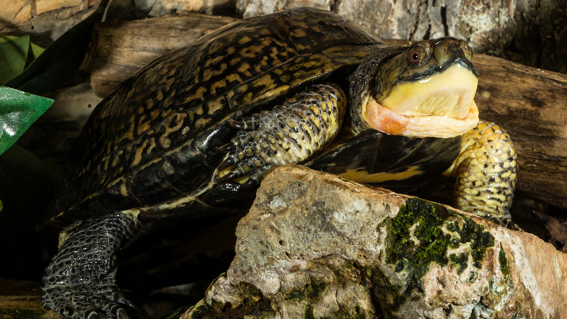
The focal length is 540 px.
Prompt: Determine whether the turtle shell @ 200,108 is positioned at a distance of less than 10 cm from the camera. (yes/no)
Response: No

